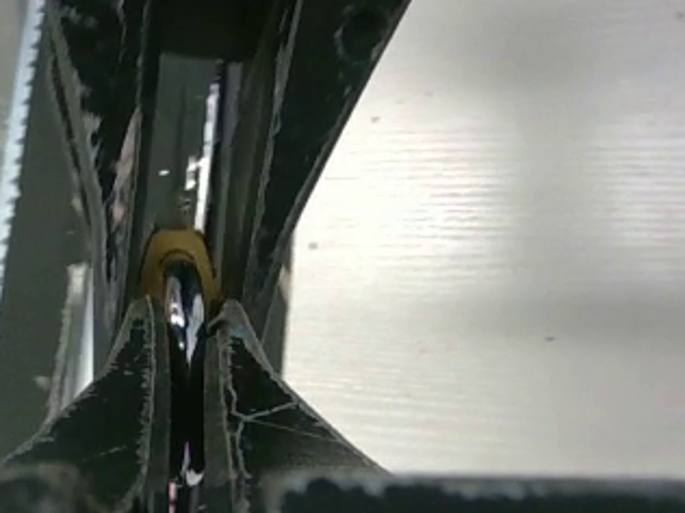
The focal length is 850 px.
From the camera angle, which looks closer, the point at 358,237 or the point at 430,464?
the point at 430,464

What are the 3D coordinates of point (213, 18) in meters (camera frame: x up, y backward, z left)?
(0.048, -0.168, 0.026)

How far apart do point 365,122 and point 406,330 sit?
9.1 cm

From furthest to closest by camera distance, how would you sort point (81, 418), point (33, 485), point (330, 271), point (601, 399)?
point (330, 271)
point (601, 399)
point (81, 418)
point (33, 485)

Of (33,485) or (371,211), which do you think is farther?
(371,211)

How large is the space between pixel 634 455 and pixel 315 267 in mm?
137

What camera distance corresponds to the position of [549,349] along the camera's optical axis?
32.3 cm

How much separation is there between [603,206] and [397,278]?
0.080 meters

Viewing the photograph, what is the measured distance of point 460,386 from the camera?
33.1cm

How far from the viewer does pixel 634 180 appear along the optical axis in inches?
12.75

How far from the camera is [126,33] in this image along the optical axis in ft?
0.411

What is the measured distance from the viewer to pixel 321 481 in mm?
35

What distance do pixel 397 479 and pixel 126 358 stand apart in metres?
0.079

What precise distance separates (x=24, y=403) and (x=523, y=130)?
0.258 metres

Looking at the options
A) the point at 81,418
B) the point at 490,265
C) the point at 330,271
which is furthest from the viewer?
the point at 330,271

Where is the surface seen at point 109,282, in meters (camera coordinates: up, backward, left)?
(-0.005, -0.145, 0.041)

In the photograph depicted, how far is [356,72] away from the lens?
0.135 m

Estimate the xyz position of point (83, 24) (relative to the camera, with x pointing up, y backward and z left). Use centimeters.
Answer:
(3.6, -12.4, 3.9)

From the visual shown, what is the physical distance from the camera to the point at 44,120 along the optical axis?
424 mm

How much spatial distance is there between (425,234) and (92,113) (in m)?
0.228

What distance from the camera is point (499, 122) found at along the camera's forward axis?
34.5cm

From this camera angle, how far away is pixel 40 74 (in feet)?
1.416
